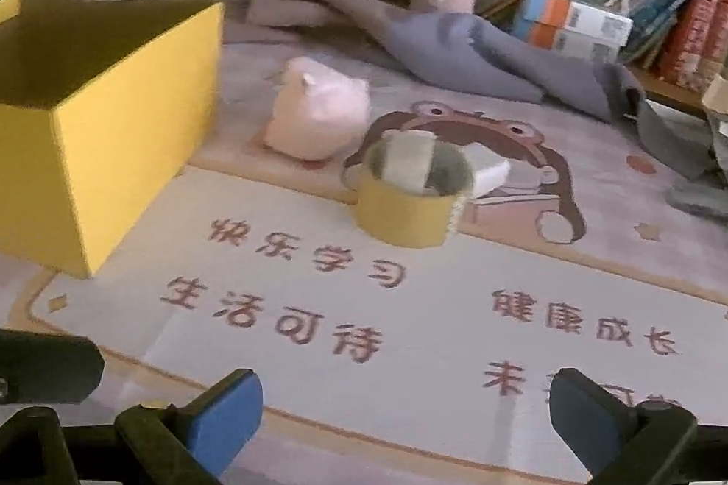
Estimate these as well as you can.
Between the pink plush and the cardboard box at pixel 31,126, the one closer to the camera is the cardboard box.
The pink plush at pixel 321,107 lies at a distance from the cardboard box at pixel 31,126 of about 0.222 m.
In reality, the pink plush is 0.079 m wide.
